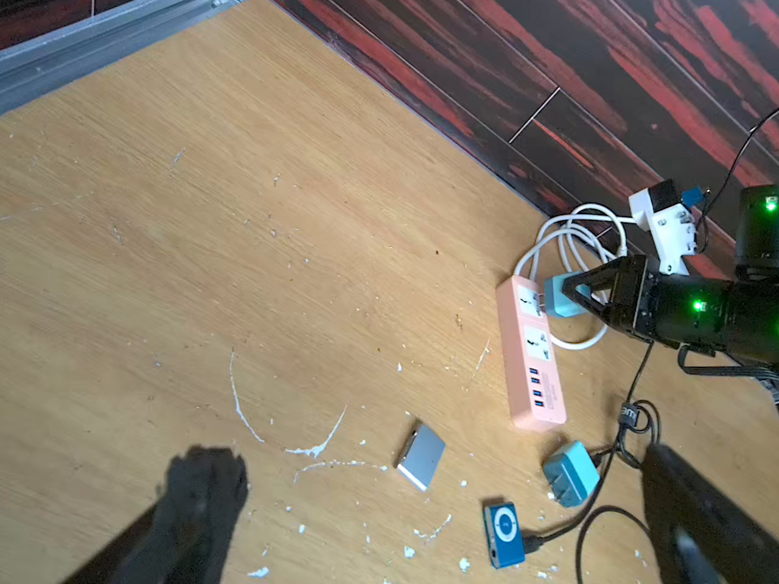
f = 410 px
Q: Quick check: is the pink power strip left or right of the hand in the frame?
A. right B. left
A: A.
Q: Which side should the teal cube charger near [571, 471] be moved toward, right or left in this photo, to come in line with the gripper?
A. right B. left
A: B.
Q: With the pink power strip as the reference, is the teal cube charger down or up on screen?
A. down B. up
A: A.
